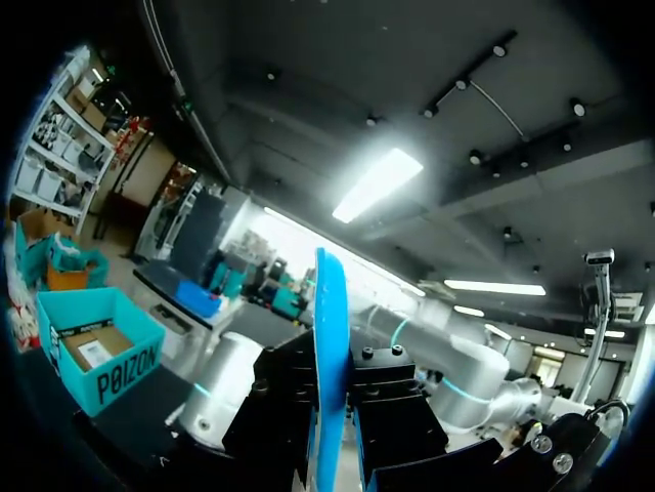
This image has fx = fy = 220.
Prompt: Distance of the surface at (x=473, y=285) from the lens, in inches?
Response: 141.0 inches

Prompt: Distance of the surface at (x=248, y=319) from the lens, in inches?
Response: 69.6 inches

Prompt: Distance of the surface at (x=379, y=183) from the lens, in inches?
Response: 87.2 inches

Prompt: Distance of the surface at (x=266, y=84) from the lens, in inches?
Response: 80.0 inches

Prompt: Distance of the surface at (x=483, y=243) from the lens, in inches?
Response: 103.2 inches

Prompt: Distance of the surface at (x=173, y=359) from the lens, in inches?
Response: 48.3 inches

